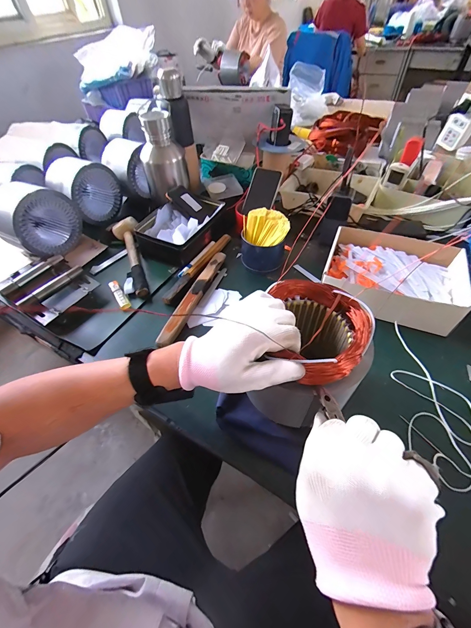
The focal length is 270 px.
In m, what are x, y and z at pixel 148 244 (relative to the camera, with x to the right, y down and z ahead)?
(-0.217, -0.172, 0.684)

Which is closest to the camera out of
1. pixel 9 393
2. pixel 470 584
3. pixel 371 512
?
pixel 371 512

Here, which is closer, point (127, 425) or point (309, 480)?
point (309, 480)

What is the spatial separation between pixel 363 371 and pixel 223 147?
86.5 cm

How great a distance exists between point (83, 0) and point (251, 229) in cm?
227.9

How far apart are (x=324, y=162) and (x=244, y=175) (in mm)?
257

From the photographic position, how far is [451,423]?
402mm

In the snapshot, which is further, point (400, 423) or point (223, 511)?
point (223, 511)

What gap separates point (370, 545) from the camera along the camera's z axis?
0.174m

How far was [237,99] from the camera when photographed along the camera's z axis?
0.758 m

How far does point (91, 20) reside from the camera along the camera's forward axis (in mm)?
1785

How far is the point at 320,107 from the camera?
1284mm

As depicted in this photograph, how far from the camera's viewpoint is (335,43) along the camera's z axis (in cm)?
204.3

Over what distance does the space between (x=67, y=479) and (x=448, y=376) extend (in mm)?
1274

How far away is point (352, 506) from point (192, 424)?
11.20 inches

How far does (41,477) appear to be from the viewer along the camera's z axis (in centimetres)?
103.3

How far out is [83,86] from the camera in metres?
1.259

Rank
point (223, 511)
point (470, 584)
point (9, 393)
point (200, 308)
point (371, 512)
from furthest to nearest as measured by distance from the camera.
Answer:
point (223, 511) → point (200, 308) → point (470, 584) → point (9, 393) → point (371, 512)

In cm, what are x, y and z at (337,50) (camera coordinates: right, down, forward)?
(76.9, -197.9, 206.0)

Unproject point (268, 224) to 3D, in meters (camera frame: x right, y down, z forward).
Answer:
(0.073, -0.197, 0.602)

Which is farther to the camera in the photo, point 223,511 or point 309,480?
point 223,511

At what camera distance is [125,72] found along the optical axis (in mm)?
1173

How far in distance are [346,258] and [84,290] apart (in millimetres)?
549
